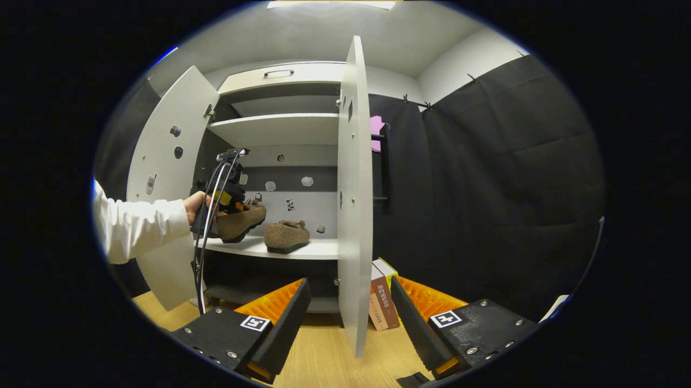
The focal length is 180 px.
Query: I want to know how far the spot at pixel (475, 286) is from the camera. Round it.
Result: 54 cm.
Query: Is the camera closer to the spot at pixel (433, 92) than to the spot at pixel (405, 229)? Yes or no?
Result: No.
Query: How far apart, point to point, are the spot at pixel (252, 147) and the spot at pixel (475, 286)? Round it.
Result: 127 cm.
